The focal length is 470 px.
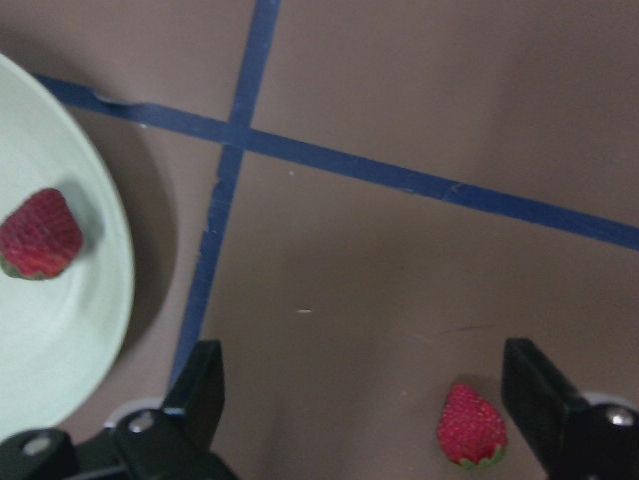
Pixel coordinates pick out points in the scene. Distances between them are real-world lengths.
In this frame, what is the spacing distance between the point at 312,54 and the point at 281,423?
177mm

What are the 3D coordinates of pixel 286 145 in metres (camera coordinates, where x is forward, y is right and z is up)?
(0.203, -0.018, 0.040)

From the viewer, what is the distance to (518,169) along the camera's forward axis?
204 millimetres

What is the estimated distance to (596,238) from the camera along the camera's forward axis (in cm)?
21.0

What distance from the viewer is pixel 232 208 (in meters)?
0.211

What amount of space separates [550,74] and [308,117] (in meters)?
0.102

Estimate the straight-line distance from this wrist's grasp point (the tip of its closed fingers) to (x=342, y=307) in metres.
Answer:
0.063

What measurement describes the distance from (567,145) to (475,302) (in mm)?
80

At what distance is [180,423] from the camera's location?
109 millimetres

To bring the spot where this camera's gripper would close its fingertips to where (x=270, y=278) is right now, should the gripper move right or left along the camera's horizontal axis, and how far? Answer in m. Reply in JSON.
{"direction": "left", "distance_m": 0.038}

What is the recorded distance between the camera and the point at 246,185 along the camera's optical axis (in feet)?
0.681

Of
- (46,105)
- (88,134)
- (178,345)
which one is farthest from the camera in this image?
(178,345)

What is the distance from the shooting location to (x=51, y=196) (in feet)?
0.642

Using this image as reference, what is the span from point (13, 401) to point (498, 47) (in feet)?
0.898

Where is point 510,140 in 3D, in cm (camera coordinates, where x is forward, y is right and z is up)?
(20.1, 7.8, 4.2)

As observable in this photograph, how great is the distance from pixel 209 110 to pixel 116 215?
0.058m

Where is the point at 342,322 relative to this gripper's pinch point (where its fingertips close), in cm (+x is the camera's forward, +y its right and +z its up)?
(6.4, -0.4, -0.1)

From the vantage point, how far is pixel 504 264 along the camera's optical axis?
0.704ft

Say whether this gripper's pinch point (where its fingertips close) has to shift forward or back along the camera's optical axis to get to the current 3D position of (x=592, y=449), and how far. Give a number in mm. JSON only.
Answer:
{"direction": "back", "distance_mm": 69}

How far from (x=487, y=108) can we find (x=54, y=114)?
0.174 meters

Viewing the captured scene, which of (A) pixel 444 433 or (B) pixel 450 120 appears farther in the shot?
(A) pixel 444 433

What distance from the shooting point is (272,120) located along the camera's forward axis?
20.1 centimetres

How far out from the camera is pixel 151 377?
9.17 inches

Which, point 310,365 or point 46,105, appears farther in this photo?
point 310,365

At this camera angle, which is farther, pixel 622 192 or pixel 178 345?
pixel 178 345

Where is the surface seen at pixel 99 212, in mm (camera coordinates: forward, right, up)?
(197, -97, 11)

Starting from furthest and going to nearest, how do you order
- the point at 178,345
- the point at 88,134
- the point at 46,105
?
the point at 178,345
the point at 88,134
the point at 46,105
